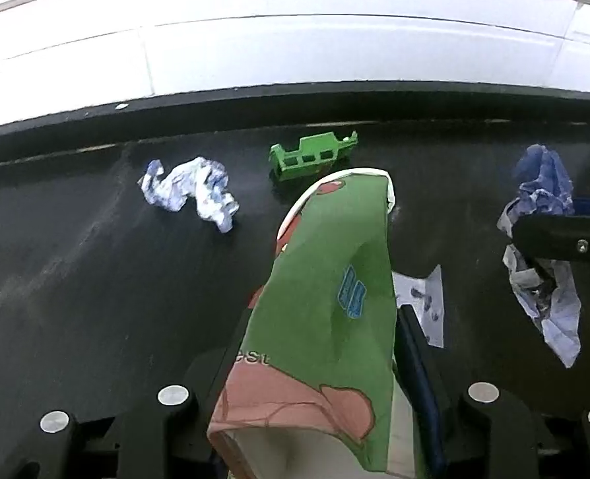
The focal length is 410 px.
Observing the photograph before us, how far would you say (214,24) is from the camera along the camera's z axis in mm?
312

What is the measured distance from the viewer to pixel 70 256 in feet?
0.998

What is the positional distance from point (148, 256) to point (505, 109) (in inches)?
16.14

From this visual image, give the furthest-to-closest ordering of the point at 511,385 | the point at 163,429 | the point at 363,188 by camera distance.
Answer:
the point at 511,385, the point at 363,188, the point at 163,429

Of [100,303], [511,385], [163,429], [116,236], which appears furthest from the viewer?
[116,236]

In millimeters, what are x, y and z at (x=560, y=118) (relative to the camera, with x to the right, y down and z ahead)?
(345, -155, 430)

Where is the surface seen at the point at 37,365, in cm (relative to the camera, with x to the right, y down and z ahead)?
(-19.3, 9.5, 24.8)

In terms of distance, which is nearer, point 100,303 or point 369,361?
point 369,361

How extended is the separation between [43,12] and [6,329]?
26.8 cm

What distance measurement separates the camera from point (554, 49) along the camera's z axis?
0.359 metres

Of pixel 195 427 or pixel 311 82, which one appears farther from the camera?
pixel 311 82

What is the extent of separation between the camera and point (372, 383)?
0.089 m

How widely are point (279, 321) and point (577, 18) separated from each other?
474 millimetres

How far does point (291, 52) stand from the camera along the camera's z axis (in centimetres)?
34.8

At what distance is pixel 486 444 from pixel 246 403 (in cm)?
4.9

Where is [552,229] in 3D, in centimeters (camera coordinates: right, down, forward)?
(10.1, -0.3, 13.7)

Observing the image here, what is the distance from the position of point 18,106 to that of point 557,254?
462mm

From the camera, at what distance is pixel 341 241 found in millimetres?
124

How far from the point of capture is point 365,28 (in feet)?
1.097

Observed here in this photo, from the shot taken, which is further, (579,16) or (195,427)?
(579,16)

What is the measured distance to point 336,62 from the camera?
1.189 ft

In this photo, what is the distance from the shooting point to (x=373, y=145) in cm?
38.8

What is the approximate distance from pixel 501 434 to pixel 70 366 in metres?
0.279
